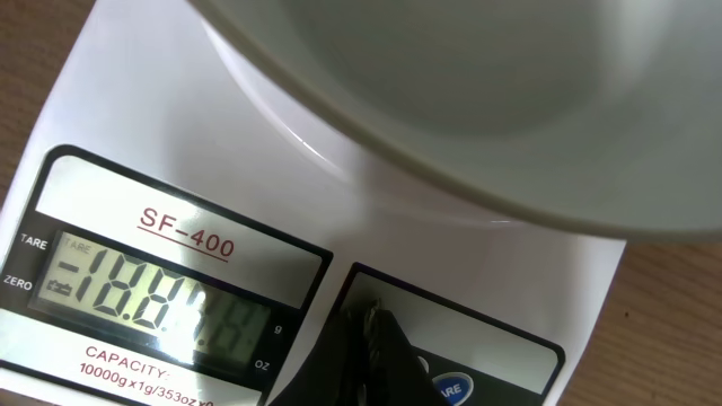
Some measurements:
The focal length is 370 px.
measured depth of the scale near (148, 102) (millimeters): 83
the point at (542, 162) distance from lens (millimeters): 97
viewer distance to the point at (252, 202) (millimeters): 88
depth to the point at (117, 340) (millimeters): 88
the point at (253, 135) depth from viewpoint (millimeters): 87
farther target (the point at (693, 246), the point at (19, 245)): point at (693, 246)
